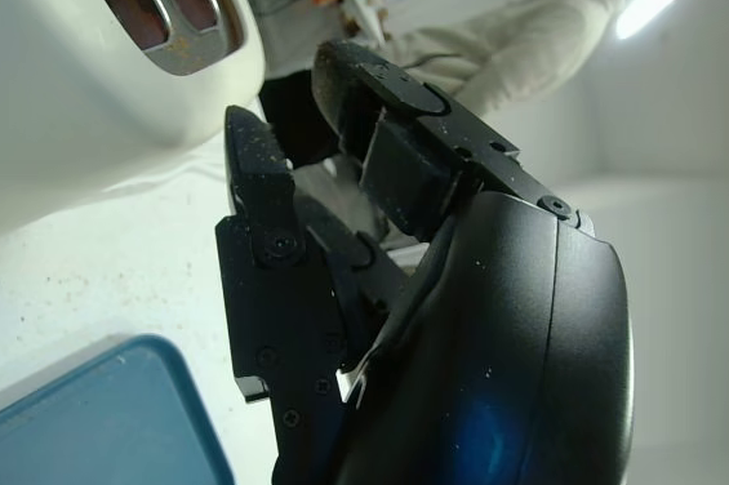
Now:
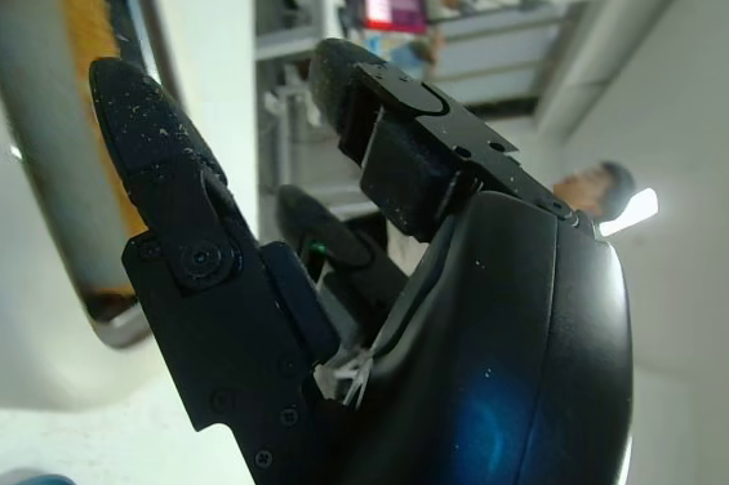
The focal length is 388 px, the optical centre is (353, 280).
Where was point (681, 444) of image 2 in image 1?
[719, 244]
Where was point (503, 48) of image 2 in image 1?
out of view
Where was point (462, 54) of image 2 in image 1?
out of view
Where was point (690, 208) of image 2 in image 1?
out of view
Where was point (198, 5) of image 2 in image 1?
out of view
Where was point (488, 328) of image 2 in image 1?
on the gripper
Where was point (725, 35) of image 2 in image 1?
out of view
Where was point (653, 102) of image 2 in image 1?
out of view
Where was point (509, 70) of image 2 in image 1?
out of view
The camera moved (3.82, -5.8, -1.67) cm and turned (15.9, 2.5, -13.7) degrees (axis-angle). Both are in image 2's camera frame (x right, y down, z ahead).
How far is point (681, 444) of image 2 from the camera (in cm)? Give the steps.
In image 1: (719, 244)
Lens distortion: small
With the camera's turn undone = (719, 244) rotated by (-15.9, -2.5, 13.7) degrees = (689, 438)
Disparity in x = 689 − 681 = 8 px, too small to triangulate
Depth ≈ 258.0 cm
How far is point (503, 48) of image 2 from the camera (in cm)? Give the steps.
In image 1: out of view, so can't triangulate
Depth ≈ 365.0 cm
